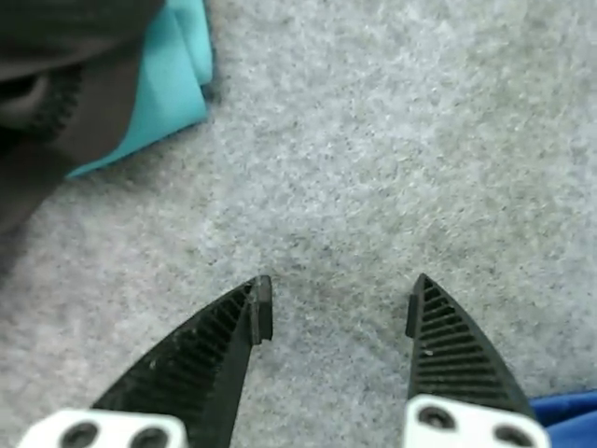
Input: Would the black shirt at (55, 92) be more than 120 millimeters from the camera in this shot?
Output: no
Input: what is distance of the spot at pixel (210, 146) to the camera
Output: 121 millimeters
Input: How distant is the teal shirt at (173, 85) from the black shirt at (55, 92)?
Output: 27 millimeters
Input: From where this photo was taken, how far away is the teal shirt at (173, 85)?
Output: 103 millimeters
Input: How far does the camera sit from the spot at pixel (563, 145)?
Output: 128 millimeters
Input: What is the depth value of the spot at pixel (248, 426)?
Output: 137 millimeters
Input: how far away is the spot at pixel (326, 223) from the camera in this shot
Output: 127 millimeters
